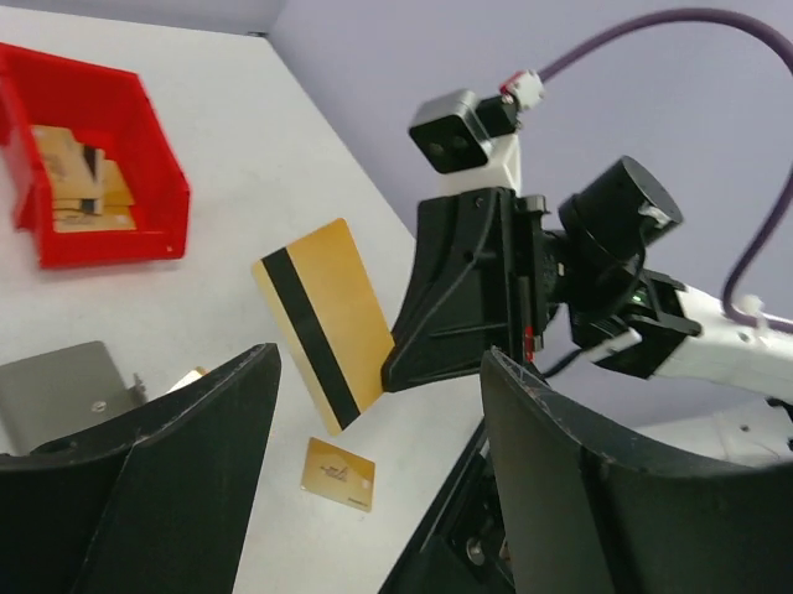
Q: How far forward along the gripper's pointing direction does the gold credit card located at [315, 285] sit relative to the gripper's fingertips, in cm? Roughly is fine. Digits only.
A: 5
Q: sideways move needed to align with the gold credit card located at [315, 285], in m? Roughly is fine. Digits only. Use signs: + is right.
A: -0.03
